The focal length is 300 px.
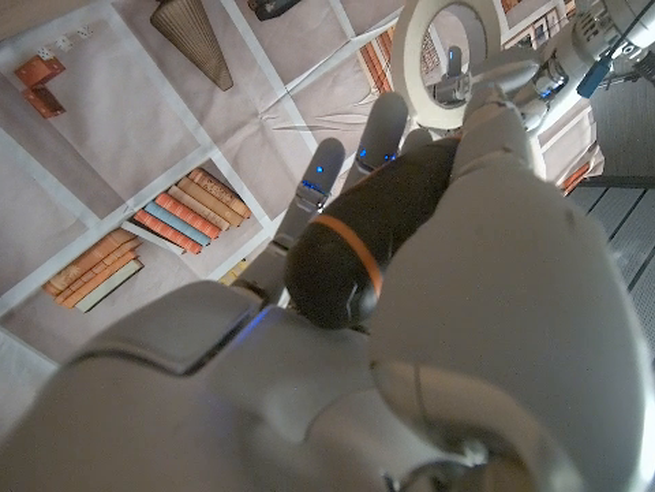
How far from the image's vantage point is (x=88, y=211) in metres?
0.492

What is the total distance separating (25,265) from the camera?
1.573ft

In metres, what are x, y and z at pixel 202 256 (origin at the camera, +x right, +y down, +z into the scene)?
(-0.211, 0.018, 0.560)

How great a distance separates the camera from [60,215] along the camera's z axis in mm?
482

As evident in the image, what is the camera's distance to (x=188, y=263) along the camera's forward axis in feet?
1.820

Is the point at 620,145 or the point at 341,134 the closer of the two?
the point at 341,134

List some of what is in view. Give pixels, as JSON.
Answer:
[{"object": "roll", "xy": [452, 56]}, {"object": "handle", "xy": [343, 253]}]

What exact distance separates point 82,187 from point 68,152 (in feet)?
0.146

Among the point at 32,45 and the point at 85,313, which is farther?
the point at 85,313

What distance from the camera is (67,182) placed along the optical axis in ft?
1.565

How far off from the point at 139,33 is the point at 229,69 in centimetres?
11.6

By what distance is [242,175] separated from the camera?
555 millimetres

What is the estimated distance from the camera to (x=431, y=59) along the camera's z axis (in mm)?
650

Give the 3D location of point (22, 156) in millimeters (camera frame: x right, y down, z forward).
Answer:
(-388, -105, 456)

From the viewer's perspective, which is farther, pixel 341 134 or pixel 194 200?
pixel 341 134

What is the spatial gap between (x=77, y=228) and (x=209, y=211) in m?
0.172

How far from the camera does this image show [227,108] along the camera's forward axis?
20.75 inches

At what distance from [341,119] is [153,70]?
0.981 ft
